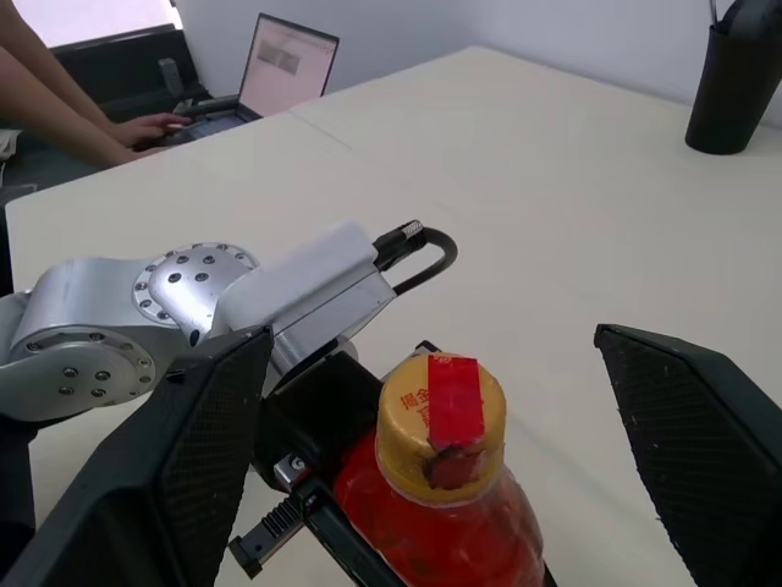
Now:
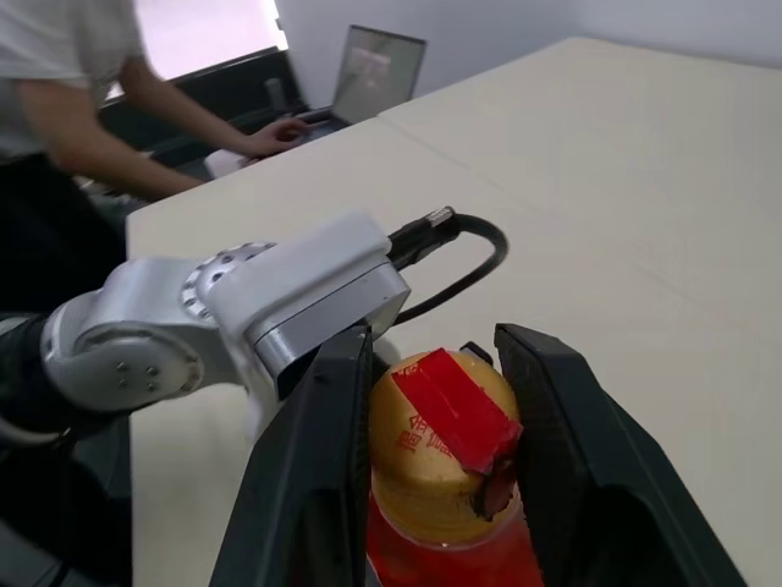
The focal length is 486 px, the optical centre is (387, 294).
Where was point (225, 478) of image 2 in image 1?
hidden
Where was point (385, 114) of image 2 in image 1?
[299, 109]
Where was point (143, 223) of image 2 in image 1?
[23, 212]
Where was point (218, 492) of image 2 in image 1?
hidden
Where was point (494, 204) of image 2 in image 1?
[411, 207]
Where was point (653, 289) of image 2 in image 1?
[557, 291]
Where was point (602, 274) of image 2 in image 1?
[513, 277]
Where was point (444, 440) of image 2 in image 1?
moved
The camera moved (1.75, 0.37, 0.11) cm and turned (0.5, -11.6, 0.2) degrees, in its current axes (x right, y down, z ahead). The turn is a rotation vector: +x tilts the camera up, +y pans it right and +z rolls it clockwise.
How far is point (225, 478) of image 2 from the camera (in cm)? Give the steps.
Match in image 1: hidden, so can't triangulate
Depth by eye: about 30.8 cm
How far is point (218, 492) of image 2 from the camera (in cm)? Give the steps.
Match in image 1: hidden, so can't triangulate
Depth by eye: about 30.2 cm
